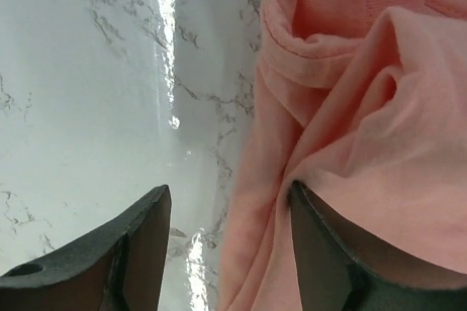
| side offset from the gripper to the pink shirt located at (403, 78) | right: 5.3 cm |
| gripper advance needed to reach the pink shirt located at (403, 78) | 1.1 cm |
